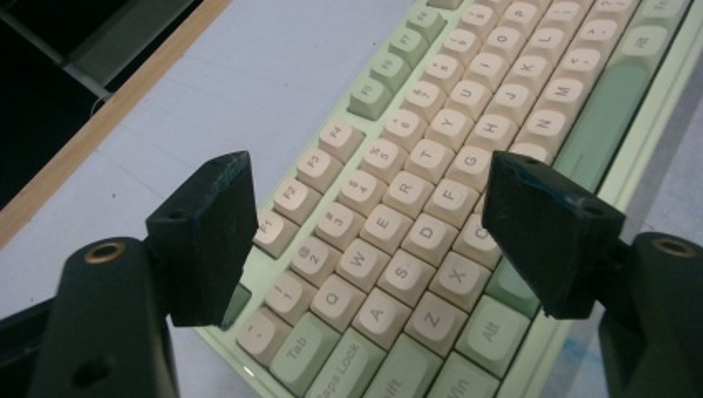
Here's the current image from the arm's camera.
What is the distance between the camera and the letter keys located at (x=407, y=241)?
Answer: About 148 millimetres
Estimate how far from the lens the spot at pixel (x=7, y=284) is.
Answer: About 273 millimetres
Can you tell how far the spot at pixel (x=17, y=97) is from the camera?
Answer: About 1229 millimetres
Please report the distance between the lens and the spot at pixel (x=388, y=42).
Answer: About 204 millimetres
closer to camera: the spot at pixel (x=528, y=97) or the spot at pixel (x=304, y=24)?
Answer: The spot at pixel (x=528, y=97)
